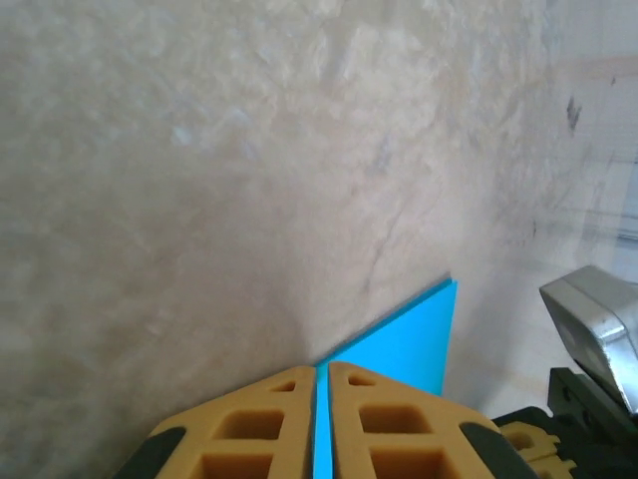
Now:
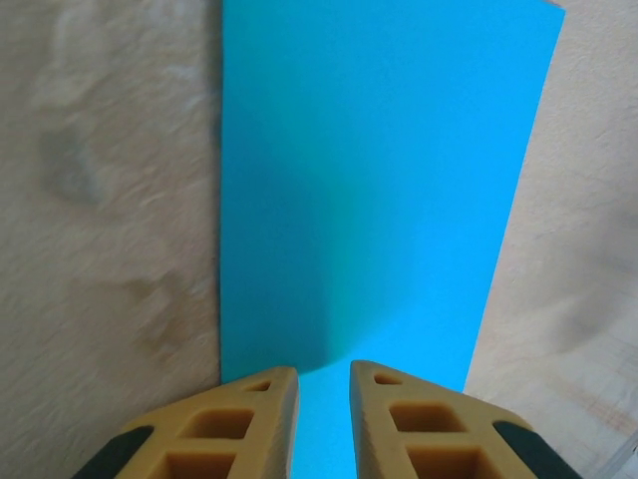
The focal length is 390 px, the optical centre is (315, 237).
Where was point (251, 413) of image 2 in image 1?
on the gripper
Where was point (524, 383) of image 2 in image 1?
out of view
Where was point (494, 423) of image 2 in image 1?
on the gripper
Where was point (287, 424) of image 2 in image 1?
on the gripper
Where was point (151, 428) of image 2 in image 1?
on the gripper
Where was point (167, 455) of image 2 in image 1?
on the gripper
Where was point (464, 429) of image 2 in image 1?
on the gripper
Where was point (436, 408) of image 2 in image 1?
on the gripper
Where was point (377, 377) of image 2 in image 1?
on the gripper
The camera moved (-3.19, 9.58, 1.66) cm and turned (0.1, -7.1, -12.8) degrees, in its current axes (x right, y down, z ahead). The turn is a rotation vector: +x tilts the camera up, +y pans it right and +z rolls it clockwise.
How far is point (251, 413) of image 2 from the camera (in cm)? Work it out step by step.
Match in image 1: it moves with the camera, so can't triangulate
Depth ≈ 7.0 cm
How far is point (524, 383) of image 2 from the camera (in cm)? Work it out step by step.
Match in image 1: out of view, so can't triangulate
Depth ≈ 19.0 cm
